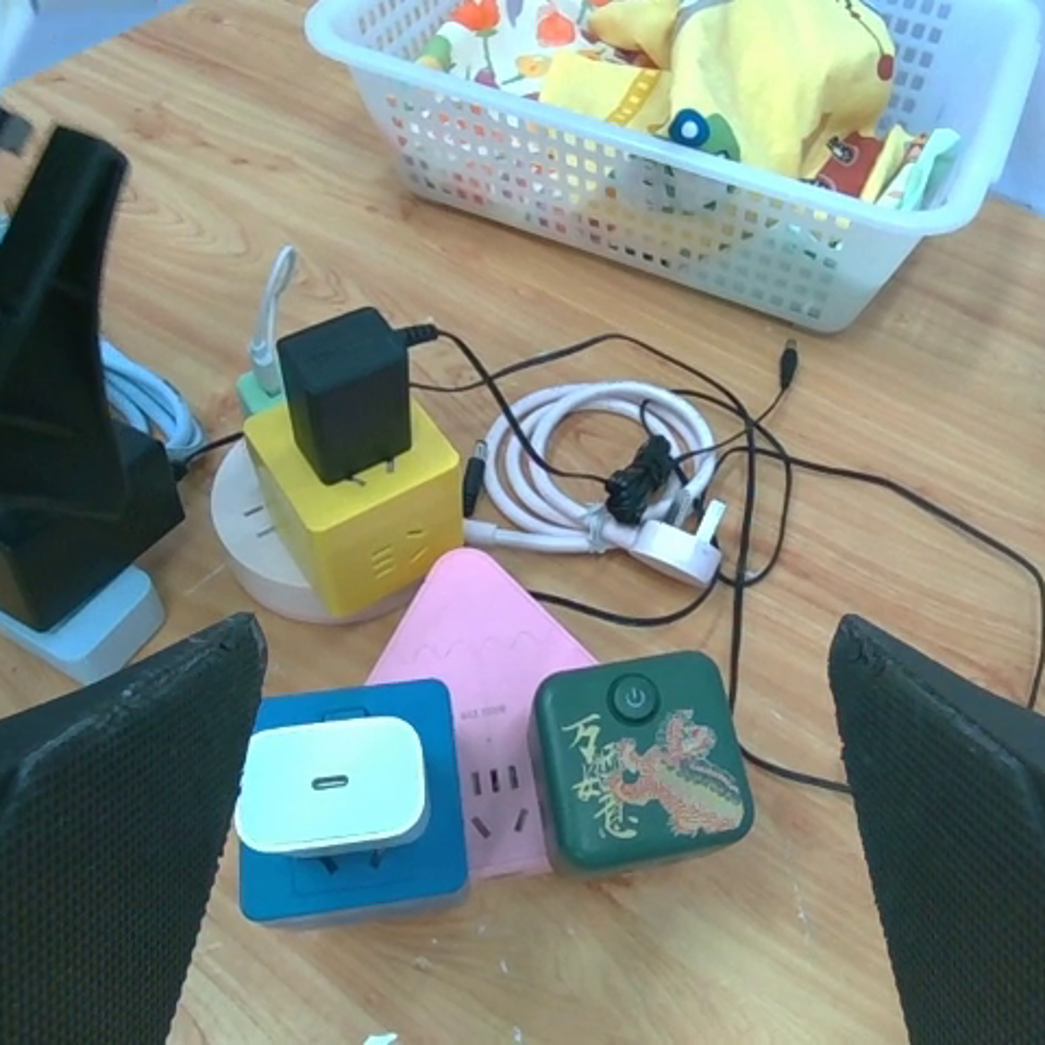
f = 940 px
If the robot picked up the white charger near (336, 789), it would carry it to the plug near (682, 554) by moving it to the right in the frame.
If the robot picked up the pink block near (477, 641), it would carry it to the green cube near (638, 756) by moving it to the right in the frame.
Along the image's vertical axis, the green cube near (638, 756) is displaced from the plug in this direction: down.
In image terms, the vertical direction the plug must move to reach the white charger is down.
